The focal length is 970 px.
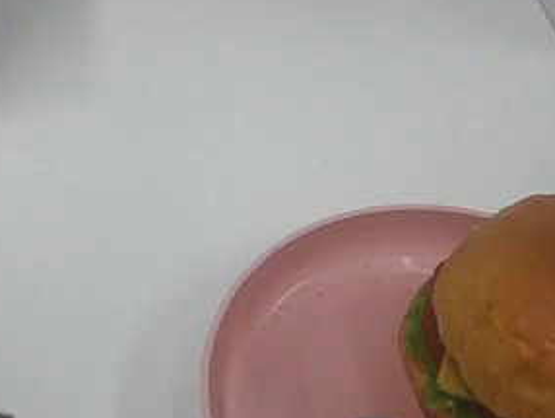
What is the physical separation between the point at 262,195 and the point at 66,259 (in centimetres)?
10.6

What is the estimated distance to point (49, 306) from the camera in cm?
43.3

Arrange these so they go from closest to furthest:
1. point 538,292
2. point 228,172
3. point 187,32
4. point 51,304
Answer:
point 538,292 < point 51,304 < point 228,172 < point 187,32

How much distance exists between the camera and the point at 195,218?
18.83 inches

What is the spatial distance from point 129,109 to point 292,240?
14.6 cm

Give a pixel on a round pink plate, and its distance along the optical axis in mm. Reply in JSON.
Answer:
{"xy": [305, 385], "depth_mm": 407}

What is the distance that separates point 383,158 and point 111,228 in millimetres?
150

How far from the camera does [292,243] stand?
43.6 centimetres

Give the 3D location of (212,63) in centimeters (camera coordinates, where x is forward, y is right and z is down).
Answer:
(56.4, -3.8, -8.5)

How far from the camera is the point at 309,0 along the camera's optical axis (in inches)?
24.21

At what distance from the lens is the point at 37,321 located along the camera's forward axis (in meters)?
0.426

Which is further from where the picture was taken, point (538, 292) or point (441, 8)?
point (441, 8)

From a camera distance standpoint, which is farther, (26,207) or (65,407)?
(26,207)

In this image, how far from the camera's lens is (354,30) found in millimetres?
598

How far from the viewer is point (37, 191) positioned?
48.1 cm

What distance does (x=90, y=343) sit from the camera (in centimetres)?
42.1

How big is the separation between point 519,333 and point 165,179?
0.213 metres

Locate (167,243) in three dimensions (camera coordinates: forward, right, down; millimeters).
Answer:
(465, -53, 17)
